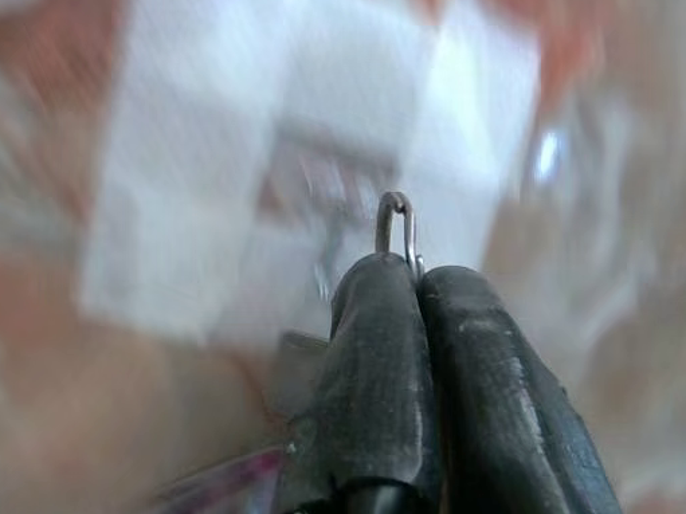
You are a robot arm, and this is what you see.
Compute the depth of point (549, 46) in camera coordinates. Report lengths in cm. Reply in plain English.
The camera is 14.3 centimetres from point (549, 46).

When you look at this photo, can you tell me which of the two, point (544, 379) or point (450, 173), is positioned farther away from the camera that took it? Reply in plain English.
Point (450, 173), I'd say.

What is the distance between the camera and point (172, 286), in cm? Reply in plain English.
12.8 centimetres, roughly.

